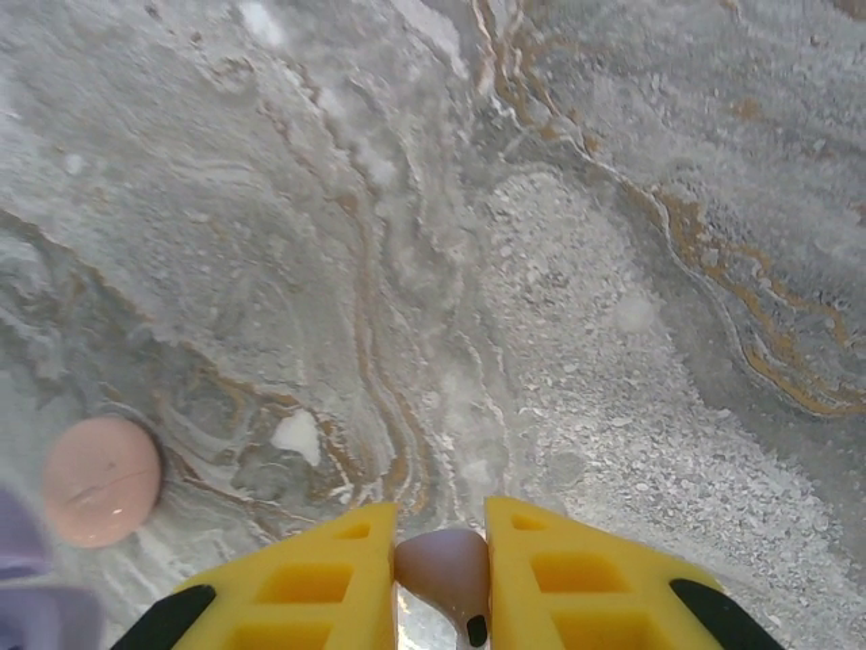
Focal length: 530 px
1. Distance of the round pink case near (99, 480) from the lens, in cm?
Around 19.7 centimetres
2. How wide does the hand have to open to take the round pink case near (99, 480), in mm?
Around 45 millimetres
